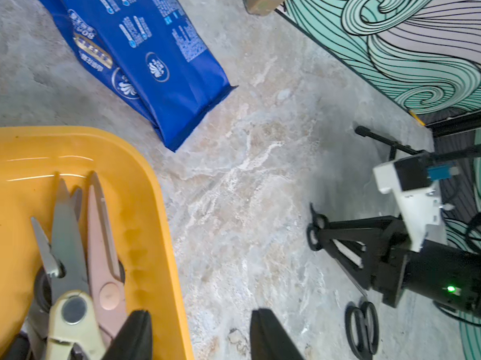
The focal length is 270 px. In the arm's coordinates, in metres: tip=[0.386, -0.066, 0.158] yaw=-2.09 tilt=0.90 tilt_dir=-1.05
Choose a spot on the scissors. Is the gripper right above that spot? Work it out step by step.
Scissors: pixel (105, 269)
Spot straight below the gripper: (108, 285)
Error right in the picture ≈ -0.002 m
Error up in the picture ≈ 0.010 m
Picture right, in the arm's axes = (cos(yaw), sin(yaw)) = (cos(-2.09), sin(-2.09)) = (-0.496, -0.868)
Picture up, in the arm's axes = (-sin(yaw), cos(yaw)) = (0.868, -0.496)
Move = error right × picture right + error up × picture up = -0.002 × (-0.496, -0.868) + 0.010 × (0.868, -0.496) = (0.010, -0.003) m
New position = tip + move = (0.386, -0.066) + (0.010, -0.003) = (0.396, -0.069) m
Distance to move = √(0.010² + (-0.003)²) = 0.010 m
Lined up (within 0.02 m)? 0.010 < 0.02, so yes
